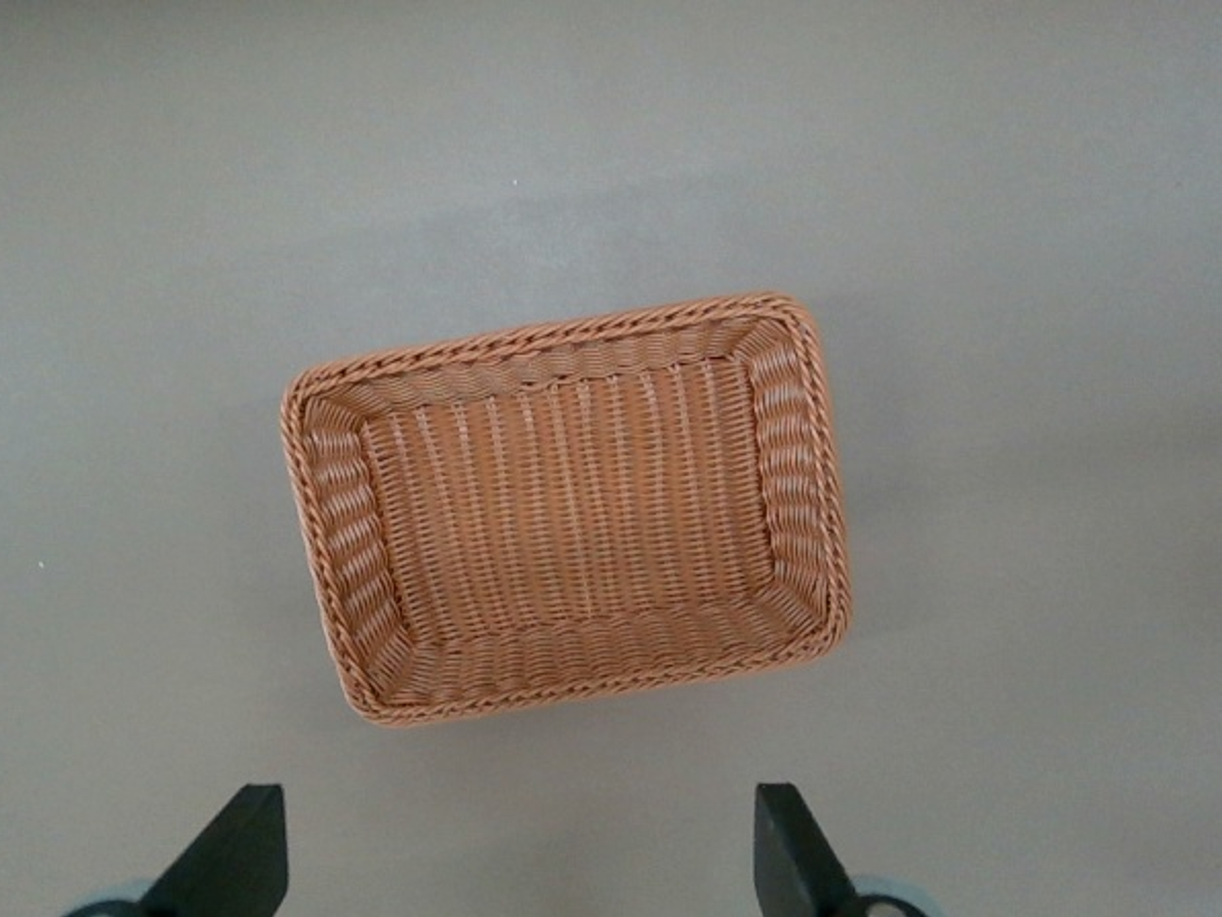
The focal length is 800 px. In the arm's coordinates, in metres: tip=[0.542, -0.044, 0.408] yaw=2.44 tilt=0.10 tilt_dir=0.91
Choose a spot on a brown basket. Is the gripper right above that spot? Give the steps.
Brown basket: pixel (581, 507)
Going straight down, the gripper lands at: (555, 482)
Error right in the image ≈ 0.018 m
Error up in the image ≈ -0.019 m
Image right, in the arm's axes = (cos(yaw), sin(yaw)) = (cos(2.44), sin(2.44)) = (-0.764, 0.645)
Image up, in the arm's axes = (-sin(yaw), cos(yaw)) = (-0.645, -0.764)
Move = error right × image right + error up × image up = 0.018 × (-0.764, 0.645) + (-0.019) × (-0.645, -0.764) = (-0.001, 0.026) m
Goal = tip + move = (0.542, -0.044) + (-0.001, 0.026) = (0.541, -0.018) m
Distance to move = √((-0.001)² + 0.026²) = 0.026 m
Lined up (within 0.02 m)? 0.026 ≥ 0.02, so no
